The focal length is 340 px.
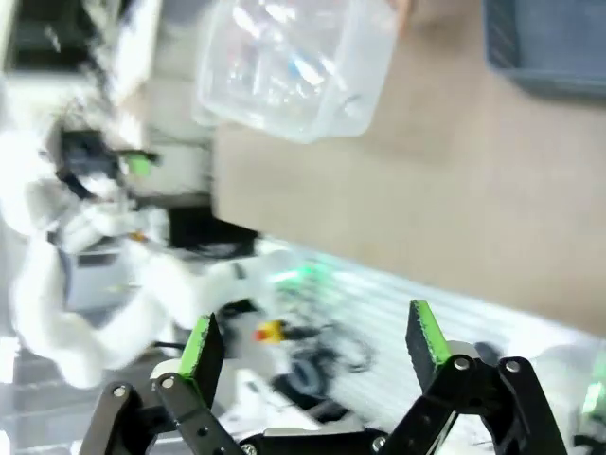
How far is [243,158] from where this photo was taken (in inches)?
36.00

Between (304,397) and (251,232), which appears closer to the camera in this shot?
(304,397)

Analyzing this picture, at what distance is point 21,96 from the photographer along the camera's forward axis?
3033mm

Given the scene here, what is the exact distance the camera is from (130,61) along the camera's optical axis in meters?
2.018

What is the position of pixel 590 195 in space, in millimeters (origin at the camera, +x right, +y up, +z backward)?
(361, 49, -323)

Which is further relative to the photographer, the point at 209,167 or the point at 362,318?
the point at 209,167

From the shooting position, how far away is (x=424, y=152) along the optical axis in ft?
1.667

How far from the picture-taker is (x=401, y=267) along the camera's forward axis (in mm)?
571

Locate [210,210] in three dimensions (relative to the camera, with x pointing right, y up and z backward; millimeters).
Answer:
(-567, 147, -2051)

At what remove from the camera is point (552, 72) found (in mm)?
250

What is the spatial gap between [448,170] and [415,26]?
9.98 inches

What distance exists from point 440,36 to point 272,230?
58.1 centimetres

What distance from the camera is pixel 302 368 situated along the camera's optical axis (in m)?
0.983

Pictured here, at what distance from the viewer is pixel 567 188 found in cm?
34.7

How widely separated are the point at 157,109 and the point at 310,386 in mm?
2256

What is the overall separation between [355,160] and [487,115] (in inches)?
10.25

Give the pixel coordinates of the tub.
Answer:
[294, 62]

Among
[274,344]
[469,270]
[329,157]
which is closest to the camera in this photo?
[469,270]
